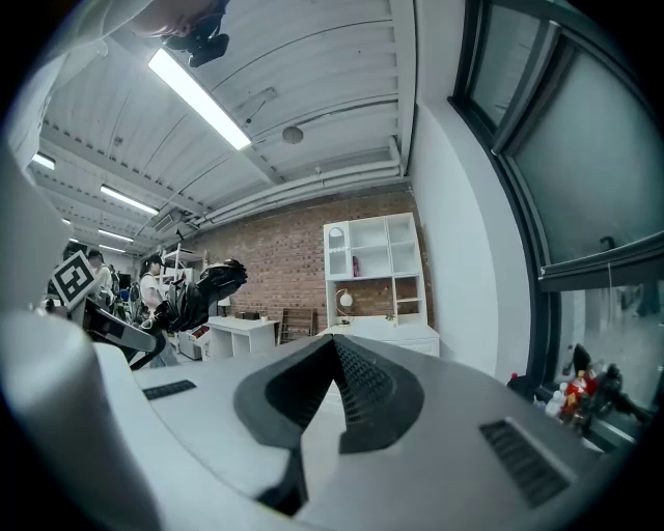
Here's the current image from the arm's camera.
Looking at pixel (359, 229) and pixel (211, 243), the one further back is pixel (211, 243).
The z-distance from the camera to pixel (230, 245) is 2.78 m.
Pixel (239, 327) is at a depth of 1.74 m.
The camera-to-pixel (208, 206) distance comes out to 2.87 m.
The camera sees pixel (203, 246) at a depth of 3.11 m.
